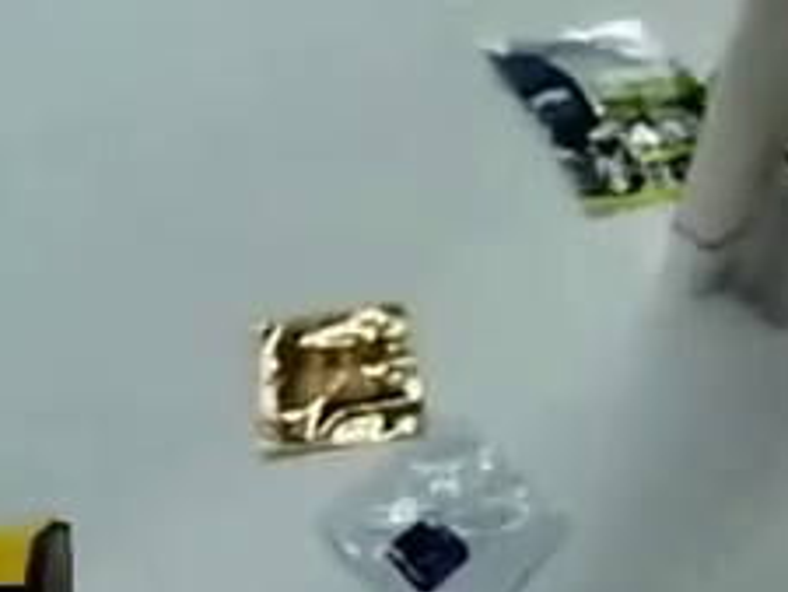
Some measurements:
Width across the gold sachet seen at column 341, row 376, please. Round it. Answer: 6 cm
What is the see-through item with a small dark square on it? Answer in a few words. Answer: A clear plastic packet
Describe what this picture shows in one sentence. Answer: A blurry view of a pale surface with a shiny gold packet, a clear plastic packet with a dark square, a green and dark packet, a pale upright object at the right, and a yellow and black item at the lower-left edge.
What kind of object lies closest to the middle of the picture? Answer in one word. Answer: Sachet
